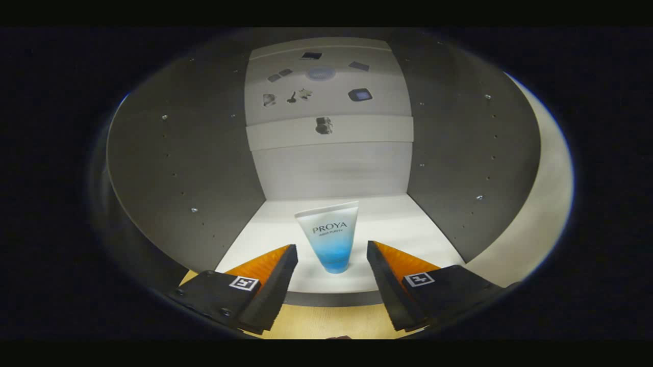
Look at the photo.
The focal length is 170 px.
The z-distance from the camera to the spot at (x=396, y=276) is 87 millimeters.
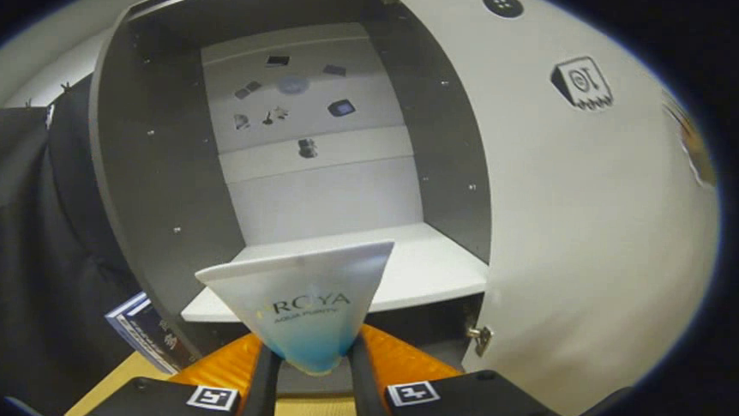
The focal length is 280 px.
The z-distance from the camera to the cabinet at (x=159, y=170) is 282 millimeters.
